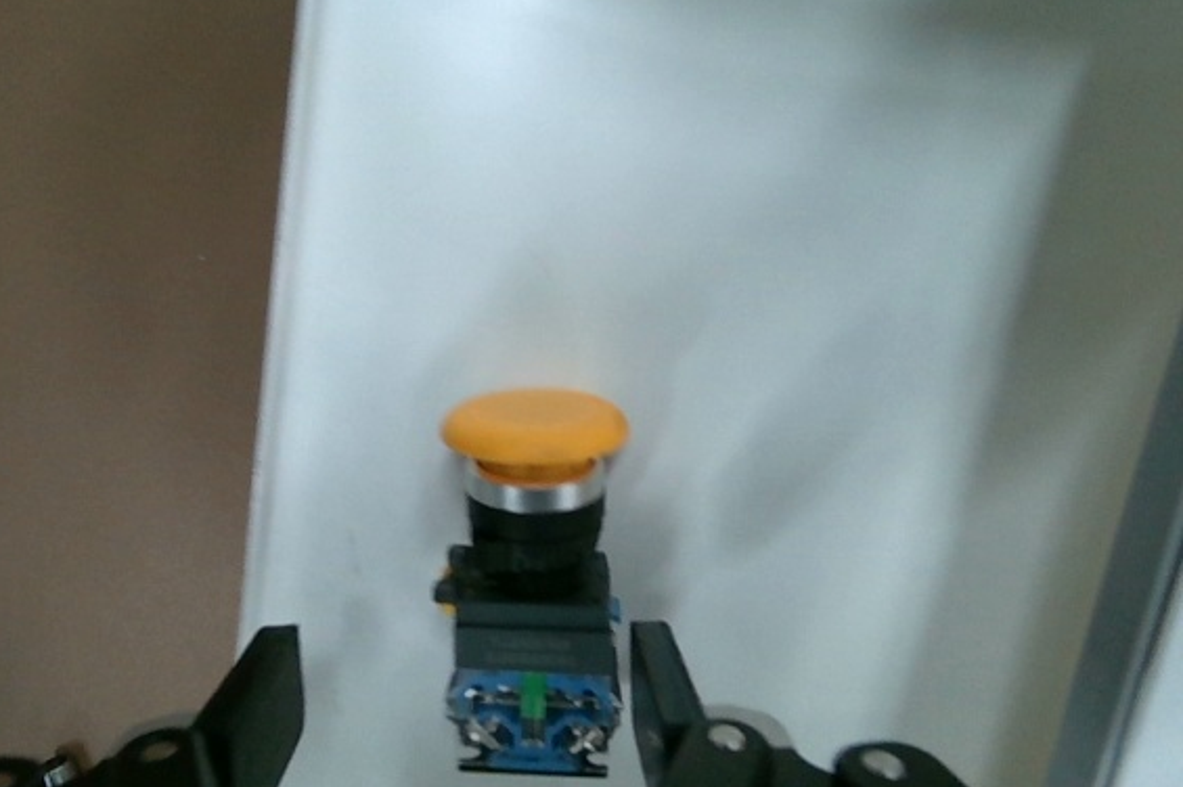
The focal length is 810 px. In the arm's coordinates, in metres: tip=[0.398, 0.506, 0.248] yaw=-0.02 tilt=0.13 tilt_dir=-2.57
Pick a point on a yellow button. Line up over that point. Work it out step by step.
Yellow button: pixel (528, 442)
Where the gripper would land: (512, 494)
Error right in the picture ≈ 0.005 m
Error up in the picture ≈ 0.015 m
Picture right, in the arm's axes = (cos(yaw), sin(yaw)) = (cos(-0.02), sin(-0.02)) = (1.000, -0.020)
Picture up, in the arm's axes = (-sin(yaw), cos(yaw)) = (0.020, 1.000)
Move = error right × picture right + error up × picture up = 0.005 × (1.000, -0.020) + 0.015 × (0.020, 1.000) = (0.005, 0.015) m
Goal = tip + move = (0.398, 0.506) + (0.005, 0.015) = (0.403, 0.521) m
Length of the move = √(0.005² + 0.015²) = 0.016 m
Lined up to begin with (within 0.02 m)? 0.016 < 0.02, so yes
